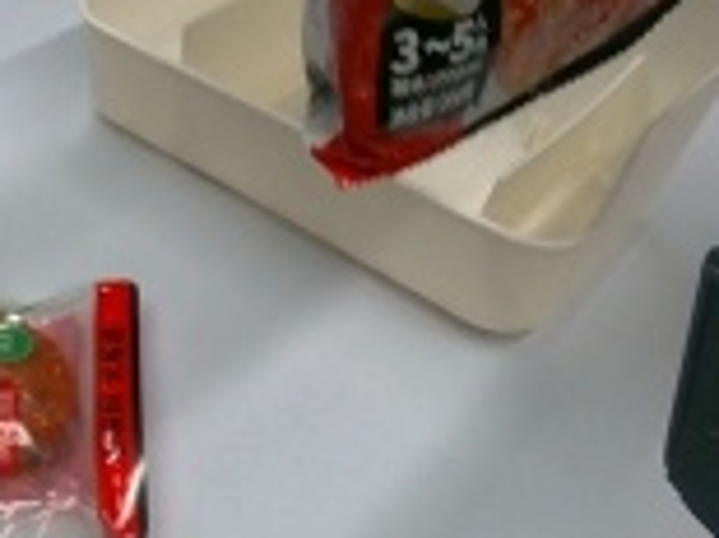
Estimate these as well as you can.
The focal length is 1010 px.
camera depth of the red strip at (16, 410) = 27.9cm.
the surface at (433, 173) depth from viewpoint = 44.1cm.
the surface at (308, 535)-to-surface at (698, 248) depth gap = 15.0cm.
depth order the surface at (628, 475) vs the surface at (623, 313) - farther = The surface at (623, 313).
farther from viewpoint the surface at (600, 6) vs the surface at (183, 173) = The surface at (183, 173).
